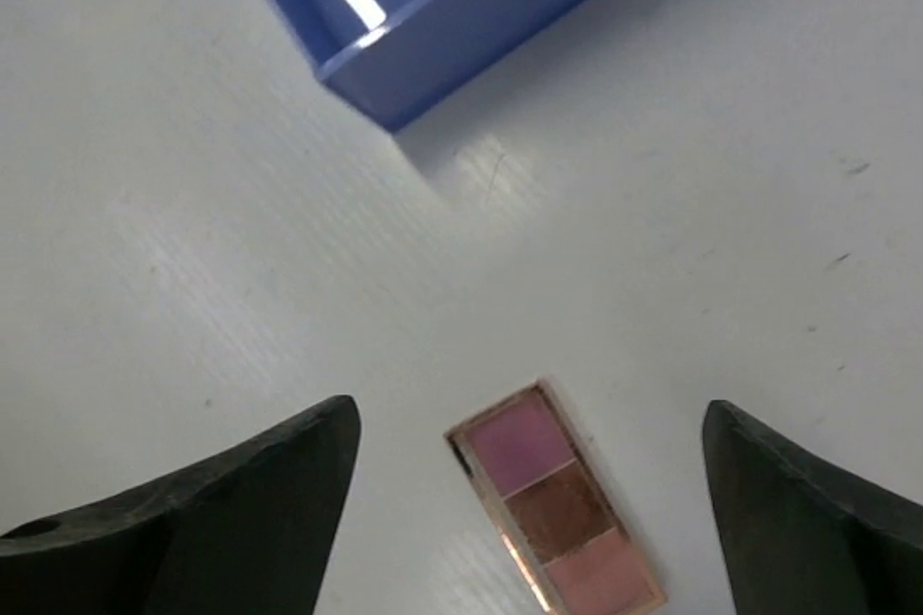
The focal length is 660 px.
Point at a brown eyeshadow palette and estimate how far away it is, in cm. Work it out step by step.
Pixel: (577, 557)
Edge pixels: (506, 545), (602, 491)
Span in the image = √((602 − 506)² + (545 − 491)²) = 110 px
True span ≈ 4.6 cm
Distance from the camera = focal length × true span / span in the image = 660 × 4.6 / 110 = 27.6 cm
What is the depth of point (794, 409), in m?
0.266
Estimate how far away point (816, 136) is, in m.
0.259
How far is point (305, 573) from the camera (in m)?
0.122
